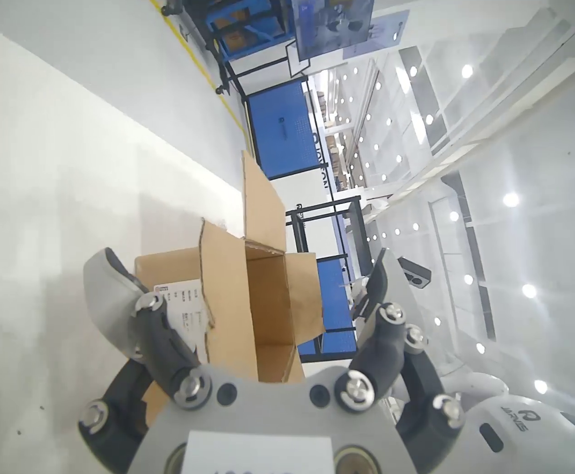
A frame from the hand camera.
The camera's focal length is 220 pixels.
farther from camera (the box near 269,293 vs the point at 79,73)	the point at 79,73
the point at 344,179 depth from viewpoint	21.3 ft
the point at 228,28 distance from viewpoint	7.3 ft
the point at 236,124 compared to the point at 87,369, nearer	the point at 87,369
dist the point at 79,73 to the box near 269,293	4.3 ft
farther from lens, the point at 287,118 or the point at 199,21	the point at 287,118
